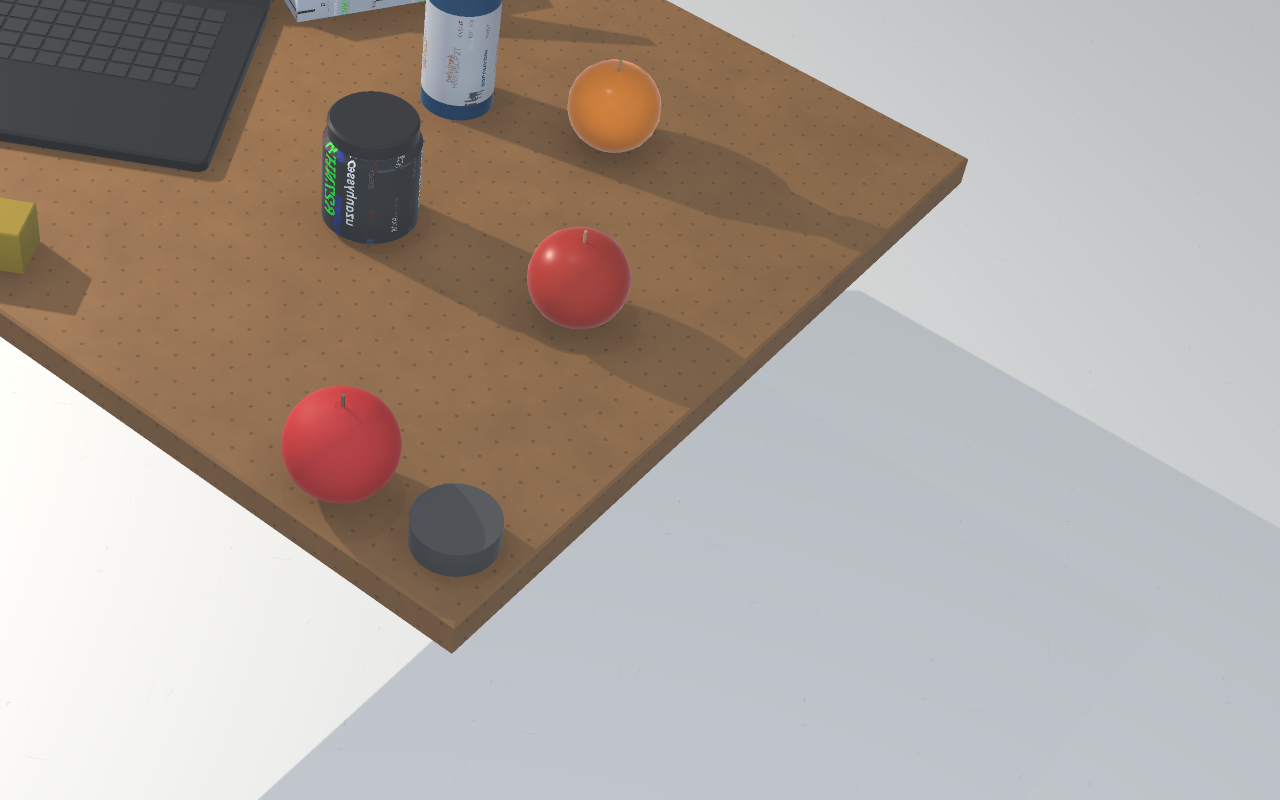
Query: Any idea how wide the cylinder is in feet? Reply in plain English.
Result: To fit around the cylinder, the fingers should spread 0.2ft.
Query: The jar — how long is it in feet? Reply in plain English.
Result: The object referred to as the jar is roughly 0.4ft long.
